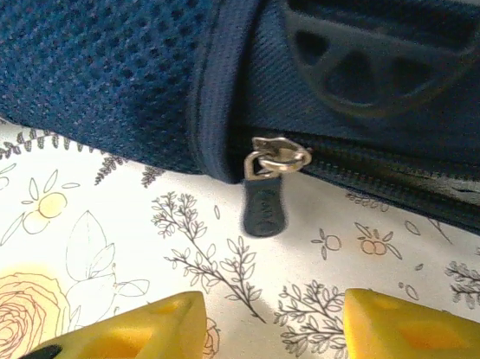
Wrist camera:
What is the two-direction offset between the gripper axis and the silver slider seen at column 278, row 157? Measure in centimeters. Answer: It's 0.1 cm right and 4.1 cm up.
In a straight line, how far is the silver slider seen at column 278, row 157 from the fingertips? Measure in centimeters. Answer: Distance is 4.2 cm.
